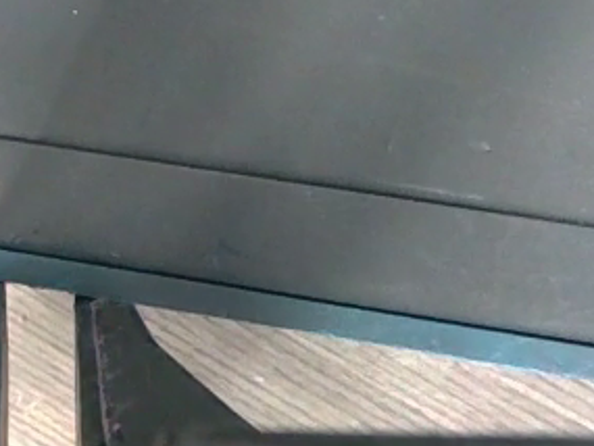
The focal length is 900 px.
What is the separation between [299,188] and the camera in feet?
0.401

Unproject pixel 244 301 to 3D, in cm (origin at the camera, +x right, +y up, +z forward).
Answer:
(-0.8, -1.1, 12.6)

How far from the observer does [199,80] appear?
11.6 cm

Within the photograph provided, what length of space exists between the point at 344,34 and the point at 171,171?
2.8 centimetres

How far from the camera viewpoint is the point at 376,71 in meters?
0.118

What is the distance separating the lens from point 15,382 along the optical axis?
0.562 feet

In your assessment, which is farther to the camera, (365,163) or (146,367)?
(365,163)

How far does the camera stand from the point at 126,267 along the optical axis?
0.407 ft

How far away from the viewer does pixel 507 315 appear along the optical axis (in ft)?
0.422

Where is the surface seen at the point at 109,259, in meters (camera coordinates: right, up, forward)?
(-0.026, -0.005, 0.123)

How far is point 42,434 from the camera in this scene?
0.175 metres

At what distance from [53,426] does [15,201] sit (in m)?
0.071

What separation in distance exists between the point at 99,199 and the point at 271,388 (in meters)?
0.068

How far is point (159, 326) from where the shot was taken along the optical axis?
6.67 inches

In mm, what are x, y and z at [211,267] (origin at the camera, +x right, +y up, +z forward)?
(-12, -6, 125)

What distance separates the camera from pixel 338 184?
12.3 centimetres

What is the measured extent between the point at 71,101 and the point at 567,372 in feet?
0.244

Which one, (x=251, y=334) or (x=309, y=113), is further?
(x=251, y=334)

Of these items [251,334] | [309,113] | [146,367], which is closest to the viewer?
[146,367]

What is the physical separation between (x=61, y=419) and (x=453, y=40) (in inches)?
4.16

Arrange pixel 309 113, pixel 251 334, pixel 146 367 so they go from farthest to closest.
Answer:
pixel 251 334 → pixel 309 113 → pixel 146 367
